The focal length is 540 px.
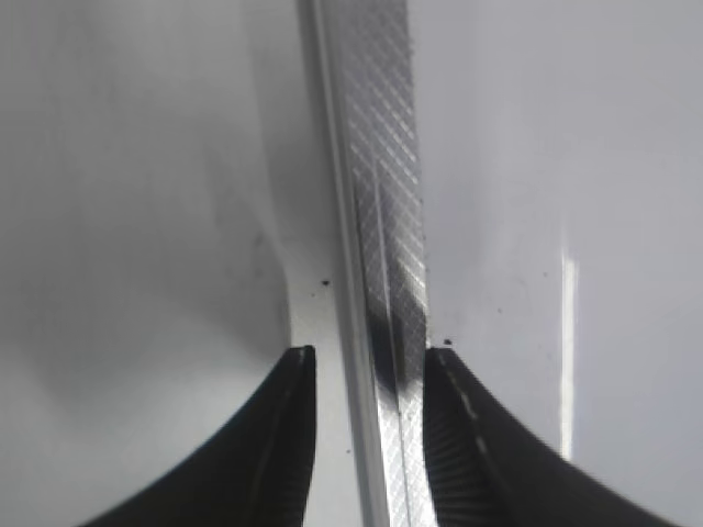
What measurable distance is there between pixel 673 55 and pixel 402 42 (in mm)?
69

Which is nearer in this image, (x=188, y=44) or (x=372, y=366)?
(x=188, y=44)

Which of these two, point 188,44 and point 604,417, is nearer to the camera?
point 188,44

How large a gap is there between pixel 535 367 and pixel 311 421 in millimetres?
64

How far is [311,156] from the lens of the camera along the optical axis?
114 millimetres

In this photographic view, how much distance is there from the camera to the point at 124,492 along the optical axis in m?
0.121

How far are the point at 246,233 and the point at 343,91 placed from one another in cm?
3.6

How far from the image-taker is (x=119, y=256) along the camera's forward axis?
0.364 feet

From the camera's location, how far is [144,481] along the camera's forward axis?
0.122 meters

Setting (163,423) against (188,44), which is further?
(163,423)

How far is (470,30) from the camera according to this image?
0.112 meters

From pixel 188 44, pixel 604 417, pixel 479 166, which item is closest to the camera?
pixel 188 44

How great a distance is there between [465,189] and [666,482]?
0.121 metres

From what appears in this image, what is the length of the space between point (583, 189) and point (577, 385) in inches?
2.12

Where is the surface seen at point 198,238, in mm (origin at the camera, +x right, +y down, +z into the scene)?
(-32, -1, 114)

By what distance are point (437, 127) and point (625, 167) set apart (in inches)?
2.04

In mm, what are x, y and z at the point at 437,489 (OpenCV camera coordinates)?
(17, 48, 107)

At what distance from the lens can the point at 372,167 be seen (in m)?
0.114

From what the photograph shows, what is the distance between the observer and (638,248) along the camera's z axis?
141 mm

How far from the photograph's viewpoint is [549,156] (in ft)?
0.413

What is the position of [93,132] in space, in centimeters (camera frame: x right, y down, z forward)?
(-4.8, -2.1, 10.2)

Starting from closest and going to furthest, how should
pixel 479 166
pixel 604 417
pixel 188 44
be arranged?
pixel 188 44 < pixel 479 166 < pixel 604 417

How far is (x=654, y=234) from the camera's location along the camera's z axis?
14.1 centimetres
